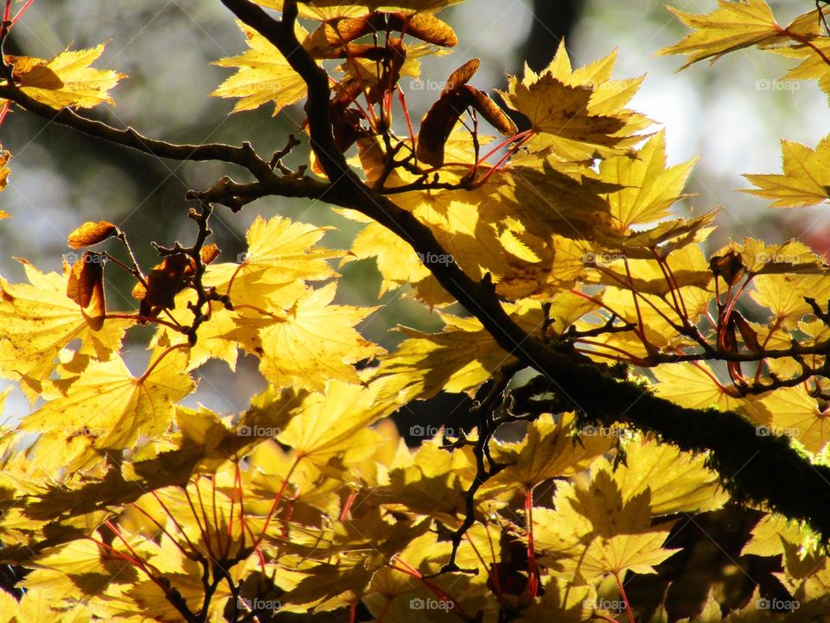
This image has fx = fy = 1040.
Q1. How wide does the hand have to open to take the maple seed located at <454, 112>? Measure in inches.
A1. 1.3 in

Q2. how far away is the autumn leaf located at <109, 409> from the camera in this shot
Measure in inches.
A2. 16.4 in

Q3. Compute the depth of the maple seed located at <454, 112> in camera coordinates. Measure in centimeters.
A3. 37.9 cm

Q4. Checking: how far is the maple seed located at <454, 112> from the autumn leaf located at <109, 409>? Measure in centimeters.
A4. 18.1 cm

